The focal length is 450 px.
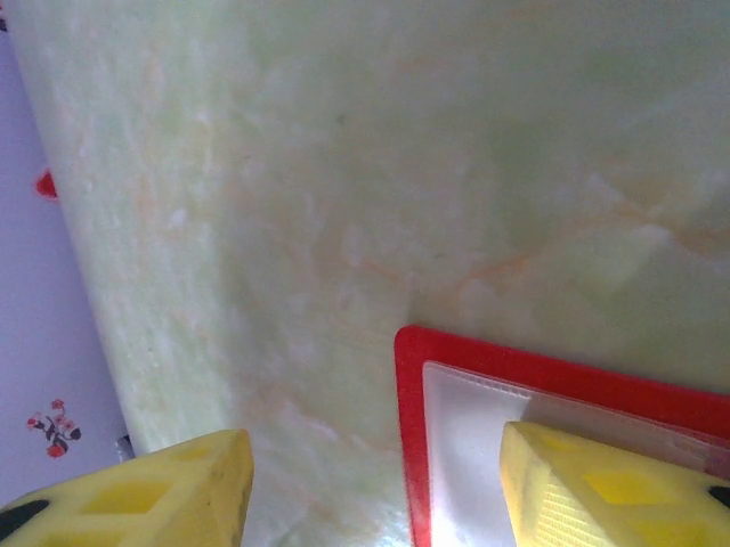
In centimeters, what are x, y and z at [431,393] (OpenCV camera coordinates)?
(1.6, 3.0, 11.3)

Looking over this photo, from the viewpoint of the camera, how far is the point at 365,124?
108mm

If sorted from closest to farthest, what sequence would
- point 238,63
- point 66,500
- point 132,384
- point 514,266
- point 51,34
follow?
point 66,500 → point 514,266 → point 238,63 → point 51,34 → point 132,384

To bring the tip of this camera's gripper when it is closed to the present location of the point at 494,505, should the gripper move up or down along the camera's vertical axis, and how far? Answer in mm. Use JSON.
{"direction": "down", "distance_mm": 19}

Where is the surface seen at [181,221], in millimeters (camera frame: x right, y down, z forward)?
(-88, -25, 210)

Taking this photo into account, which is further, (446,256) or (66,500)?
(446,256)

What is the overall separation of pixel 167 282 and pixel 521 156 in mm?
220

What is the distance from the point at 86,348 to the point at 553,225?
59.1 centimetres

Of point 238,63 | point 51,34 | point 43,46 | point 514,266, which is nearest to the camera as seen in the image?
point 514,266

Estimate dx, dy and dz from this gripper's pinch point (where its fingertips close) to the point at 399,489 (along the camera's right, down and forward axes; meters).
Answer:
(0.008, 0.030, 0.044)

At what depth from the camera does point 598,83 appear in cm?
6.9

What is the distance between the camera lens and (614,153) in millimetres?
70

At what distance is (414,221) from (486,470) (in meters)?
0.062

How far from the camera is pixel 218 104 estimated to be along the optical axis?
0.157 metres

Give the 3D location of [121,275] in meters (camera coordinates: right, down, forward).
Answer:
(-0.181, 0.001, 0.323)

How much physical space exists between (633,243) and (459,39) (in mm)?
49

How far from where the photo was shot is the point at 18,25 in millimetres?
356

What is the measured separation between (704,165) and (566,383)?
0.044 meters

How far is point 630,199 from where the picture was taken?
0.231ft

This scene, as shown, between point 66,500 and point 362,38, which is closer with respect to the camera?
point 66,500

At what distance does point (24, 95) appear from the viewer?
0.467 metres

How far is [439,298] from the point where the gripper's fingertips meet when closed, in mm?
36

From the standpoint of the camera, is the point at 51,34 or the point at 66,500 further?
the point at 51,34

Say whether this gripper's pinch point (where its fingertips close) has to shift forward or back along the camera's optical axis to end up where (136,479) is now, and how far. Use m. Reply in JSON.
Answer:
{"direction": "back", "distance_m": 0.021}

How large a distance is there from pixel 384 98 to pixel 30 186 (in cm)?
53.3

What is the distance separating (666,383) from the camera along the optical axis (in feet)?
0.240

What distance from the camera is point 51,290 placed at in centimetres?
50.0
